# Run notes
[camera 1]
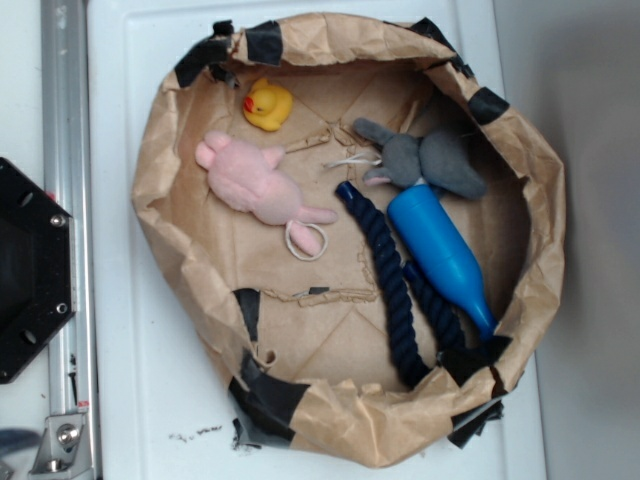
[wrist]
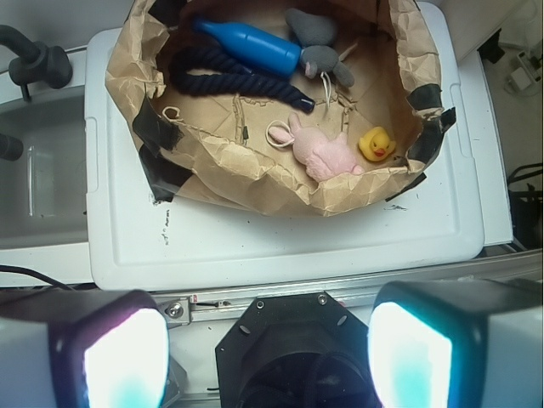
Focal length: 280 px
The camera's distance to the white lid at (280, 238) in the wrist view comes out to 306 mm.
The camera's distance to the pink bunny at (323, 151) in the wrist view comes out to 255 mm.
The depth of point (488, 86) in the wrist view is 315 mm.
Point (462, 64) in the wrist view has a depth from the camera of 316 mm.
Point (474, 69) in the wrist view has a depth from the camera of 316 mm.
